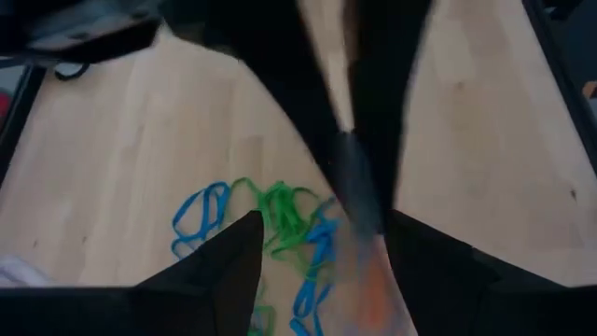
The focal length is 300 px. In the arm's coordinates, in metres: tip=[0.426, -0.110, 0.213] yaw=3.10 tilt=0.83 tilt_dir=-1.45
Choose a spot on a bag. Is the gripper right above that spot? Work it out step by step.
Bag: at (367, 271)
Spot straight below the gripper: (347, 284)
Error right in the image ≈ 0.021 m
Error up in the image ≈ 0.012 m
Image right, in the arm's axes = (cos(yaw), sin(yaw)) = (cos(3.10), sin(3.10)) = (-0.999, 0.042)
Image up, in the arm's axes = (-sin(yaw), cos(yaw)) = (-0.042, -0.999)
Move = error right · image right + error up · image up = 0.021 · (-0.999, 0.042) + 0.012 · (-0.042, -0.999) = (-0.021, -0.011) m
Goal = tip + move = (0.426, -0.110) + (-0.021, -0.011) = (0.405, -0.121) m
Distance to move = √((-0.021)² + (-0.011)²) = 0.024 m
Lined up (within 0.02 m)? 0.024 ≥ 0.02, so no
